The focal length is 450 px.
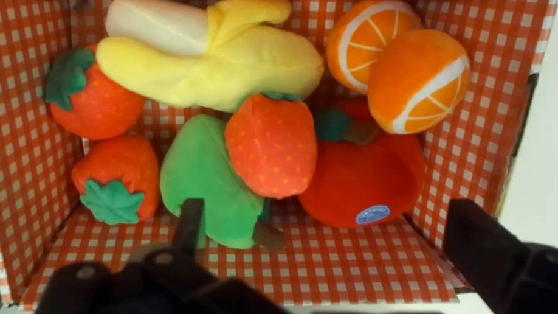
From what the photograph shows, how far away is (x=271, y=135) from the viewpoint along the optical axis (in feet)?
0.737

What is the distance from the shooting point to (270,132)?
0.737 feet

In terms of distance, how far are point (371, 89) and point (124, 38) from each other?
5.12 inches

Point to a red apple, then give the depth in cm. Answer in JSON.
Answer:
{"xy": [363, 179], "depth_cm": 24.7}

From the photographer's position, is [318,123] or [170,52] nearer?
[170,52]

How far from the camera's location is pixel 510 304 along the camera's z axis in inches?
3.77

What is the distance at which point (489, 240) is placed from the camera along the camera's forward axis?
13.8 cm

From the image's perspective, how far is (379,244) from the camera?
0.287m

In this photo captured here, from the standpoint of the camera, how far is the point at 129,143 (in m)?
0.262

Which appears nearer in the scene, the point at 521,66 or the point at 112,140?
the point at 521,66

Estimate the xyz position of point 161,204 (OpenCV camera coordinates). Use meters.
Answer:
(-0.079, 0.032, 0.295)

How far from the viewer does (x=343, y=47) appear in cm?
25.4

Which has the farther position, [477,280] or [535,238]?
[535,238]

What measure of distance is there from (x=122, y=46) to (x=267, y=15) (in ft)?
0.261

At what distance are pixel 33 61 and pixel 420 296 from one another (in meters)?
0.251

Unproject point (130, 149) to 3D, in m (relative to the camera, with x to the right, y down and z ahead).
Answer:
(-0.089, -0.005, 0.260)

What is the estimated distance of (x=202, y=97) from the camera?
0.790 feet

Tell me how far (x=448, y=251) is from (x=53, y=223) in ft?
0.735
